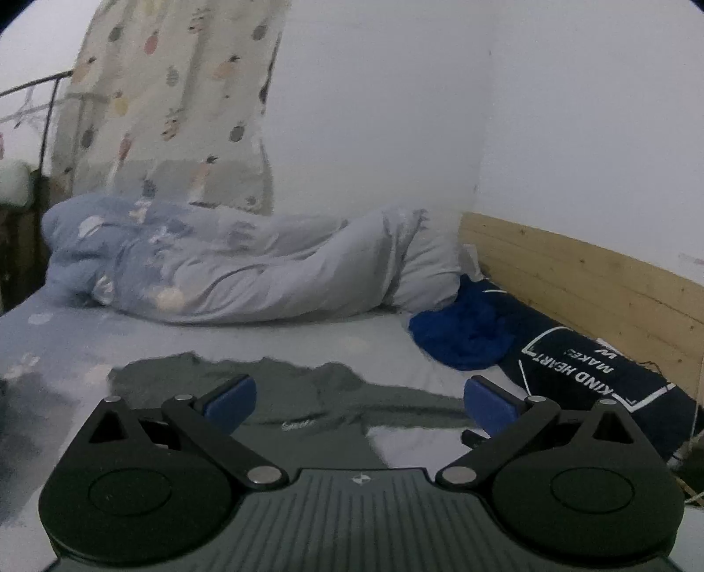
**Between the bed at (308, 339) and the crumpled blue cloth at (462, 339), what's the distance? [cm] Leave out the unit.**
39.6

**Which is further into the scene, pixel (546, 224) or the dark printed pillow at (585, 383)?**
pixel (546, 224)

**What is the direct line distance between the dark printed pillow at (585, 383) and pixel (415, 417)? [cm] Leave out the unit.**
40.7

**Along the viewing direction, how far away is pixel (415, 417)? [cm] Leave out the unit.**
55.4

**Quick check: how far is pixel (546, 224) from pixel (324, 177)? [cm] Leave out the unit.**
95.0

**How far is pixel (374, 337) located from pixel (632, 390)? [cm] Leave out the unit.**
65.4

